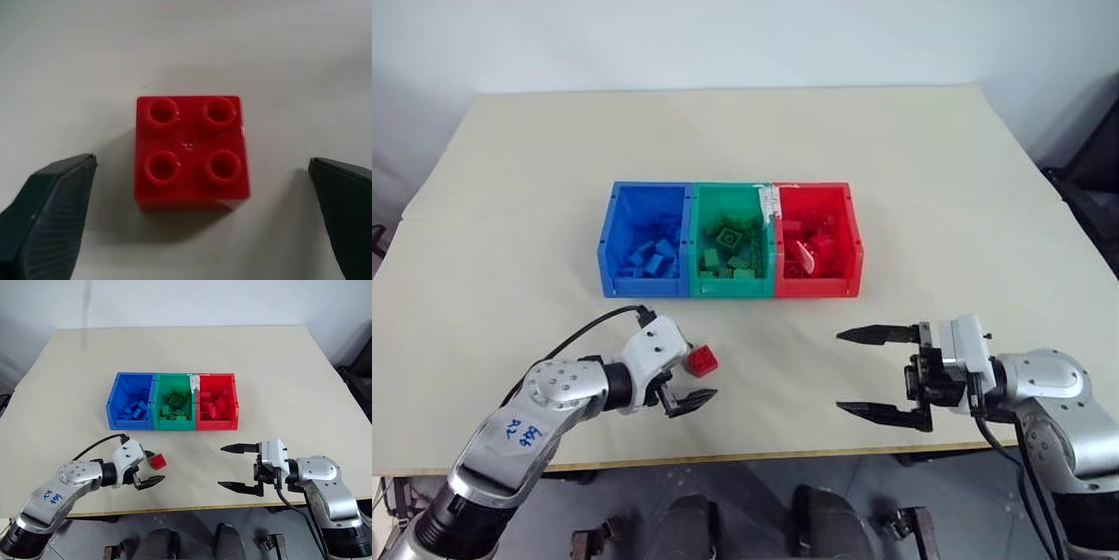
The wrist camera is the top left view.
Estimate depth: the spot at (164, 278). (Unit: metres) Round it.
It's roughly 0.10 metres from the lens.
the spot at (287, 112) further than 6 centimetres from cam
Yes.
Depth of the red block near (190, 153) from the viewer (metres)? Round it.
Estimated at 0.09 metres.
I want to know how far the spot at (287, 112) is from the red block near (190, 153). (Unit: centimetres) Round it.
Close to 5 centimetres.
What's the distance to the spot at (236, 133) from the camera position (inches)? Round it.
Close to 4 inches.
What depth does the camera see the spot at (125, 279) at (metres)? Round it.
About 0.09 metres.
